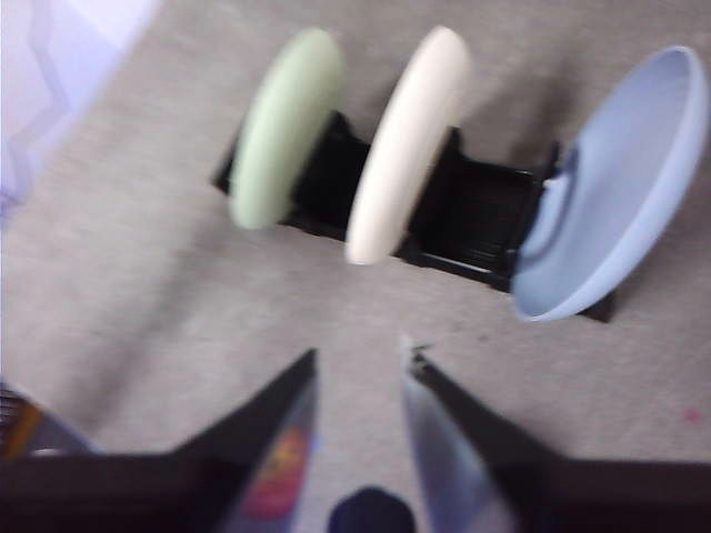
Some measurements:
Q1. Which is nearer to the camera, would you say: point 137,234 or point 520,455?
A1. point 520,455

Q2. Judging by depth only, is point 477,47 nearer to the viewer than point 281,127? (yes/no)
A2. no

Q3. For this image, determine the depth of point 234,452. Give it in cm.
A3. 7.9 centimeters

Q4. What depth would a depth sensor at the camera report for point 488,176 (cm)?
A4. 48.2 centimeters

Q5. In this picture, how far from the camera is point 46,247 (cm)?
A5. 72.4 centimeters

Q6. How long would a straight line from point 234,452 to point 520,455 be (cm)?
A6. 4.5 centimeters

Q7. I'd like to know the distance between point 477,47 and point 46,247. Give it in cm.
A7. 64.4 centimeters

